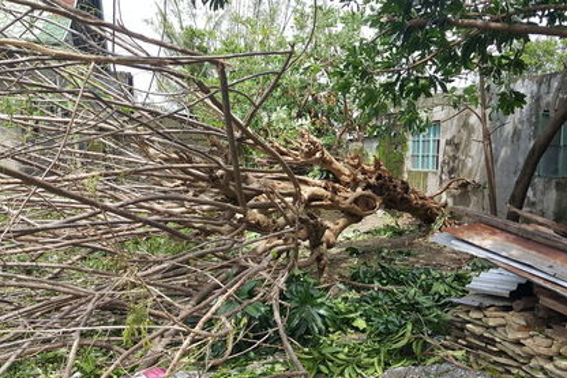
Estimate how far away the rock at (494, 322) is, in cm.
318.3
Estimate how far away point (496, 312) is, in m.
3.28
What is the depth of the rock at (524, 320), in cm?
308.8
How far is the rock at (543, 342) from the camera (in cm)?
290.1
